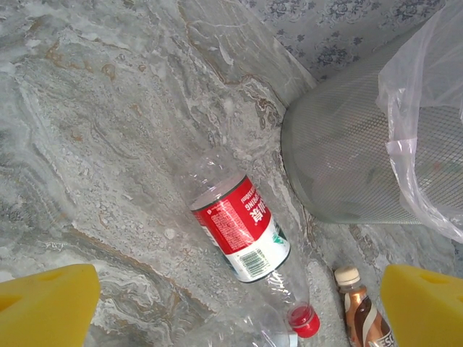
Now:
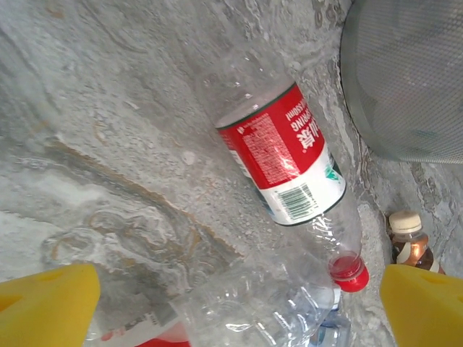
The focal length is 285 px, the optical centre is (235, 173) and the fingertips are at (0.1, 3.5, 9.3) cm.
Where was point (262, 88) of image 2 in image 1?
[223, 182]
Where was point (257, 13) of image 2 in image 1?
[217, 123]
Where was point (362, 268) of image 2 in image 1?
[312, 315]
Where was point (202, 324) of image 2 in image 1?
out of view
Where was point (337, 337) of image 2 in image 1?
out of view
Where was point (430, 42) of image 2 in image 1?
[340, 141]
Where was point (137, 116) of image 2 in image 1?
[131, 204]
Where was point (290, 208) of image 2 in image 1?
[249, 268]
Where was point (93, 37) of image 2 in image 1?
[101, 151]
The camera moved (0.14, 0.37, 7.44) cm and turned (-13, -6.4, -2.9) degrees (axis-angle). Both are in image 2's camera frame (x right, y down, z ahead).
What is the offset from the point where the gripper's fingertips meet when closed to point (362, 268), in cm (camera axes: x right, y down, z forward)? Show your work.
In image 1: (312, 315)
Lens distortion: small
With the camera's turn undone = (312, 315) rotated by (13, 6.4, 2.9) degrees = (334, 249)
Parallax in x = 334 - 362 = -28 px
Pixels from centre = 334 - 235 = 99 px
Depth = (focal length * move right - pixels from centre * move ahead) / parallax = (285 * 0.14 - 99 * 7.44) / (-28) = (39.9 - 736.56) / (-28) = -696.66 / (-28) = 24.9 cm
Right of the camera = (x - centre x) * depth / focal length = (362 - 235) * 24.9 / 285 = 11.1 cm
Down from the camera = (y - centre y) * depth / focal length = (268 - 173) * 24.9 / 285 = 8.3 cm
From the fingertips = (right, down, depth) - fingertips = (11.1, 8.3, 24.9) - (0.1, 3.5, 9.3) = (11.0, 4.8, 15.6) cm
Between the fingers? no
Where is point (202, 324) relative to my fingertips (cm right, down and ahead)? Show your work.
In image 1: out of view, so can't triangulate
Depth by eye ≈ 21.5 cm
Right of the camera = (x - centre x) * depth / focal length = (202 - 235) * 21.5 / 285 = -2.5 cm
Down from the camera = (y - centre y) * depth / focal length = (324 - 173) * 21.5 / 285 = 11.4 cm
From the fingertips = (right, down, depth) - fingertips = (-2.5, 11.4, 21.5) - (0.1, 3.5, 9.3) = (-2.6, 7.9, 12.2) cm
Between the fingers? no
